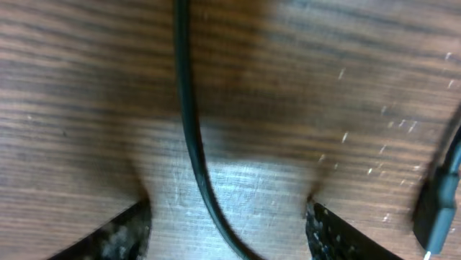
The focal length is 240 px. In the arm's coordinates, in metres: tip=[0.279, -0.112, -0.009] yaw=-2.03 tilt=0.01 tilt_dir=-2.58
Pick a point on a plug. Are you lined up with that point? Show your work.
Plug: at (436, 205)
Where the gripper would land: (228, 210)
Error right in the image ≈ 0.079 m
Error up in the image ≈ 0.008 m
Image right, in the arm's axes = (cos(yaw), sin(yaw)) = (cos(-2.03), sin(-2.03)) = (-0.443, -0.896)
Image up, in the arm's axes = (-sin(yaw), cos(yaw)) = (0.896, -0.443)
Move = error right × image right + error up × image up = 0.079 × (-0.443, -0.896) + 0.008 × (0.896, -0.443) = (-0.028, -0.074) m
Target = tip + move = (0.279, -0.112) + (-0.028, -0.074) = (0.251, -0.186) m
Length of the move = √((-0.028)² + (-0.074)²) = 0.079 m
Lined up (within 0.02 m)? 0.079 ≥ 0.02, so no
